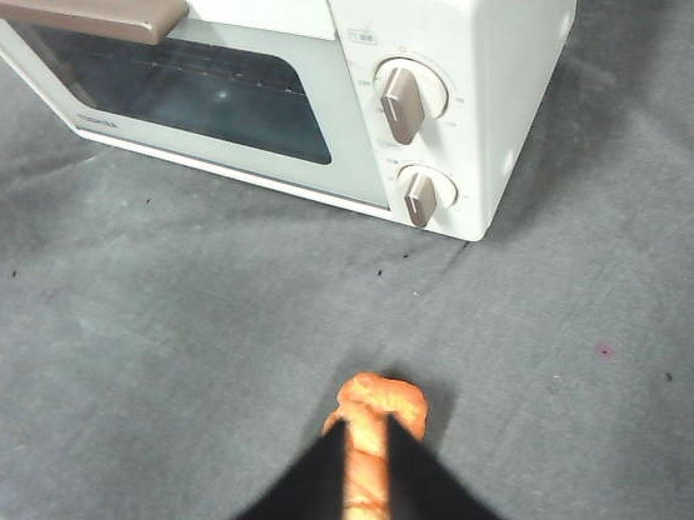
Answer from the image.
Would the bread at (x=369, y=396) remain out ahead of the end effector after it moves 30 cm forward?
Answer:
no
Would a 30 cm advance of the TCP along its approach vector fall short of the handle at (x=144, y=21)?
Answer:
no
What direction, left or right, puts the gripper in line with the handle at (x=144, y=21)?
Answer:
Should be left.
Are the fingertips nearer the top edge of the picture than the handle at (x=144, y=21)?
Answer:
No.
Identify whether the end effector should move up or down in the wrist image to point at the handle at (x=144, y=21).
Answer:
Up, in the image.
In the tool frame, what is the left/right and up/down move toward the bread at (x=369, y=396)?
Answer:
Move the gripper 0.3 cm to the right and 10.0 cm down.
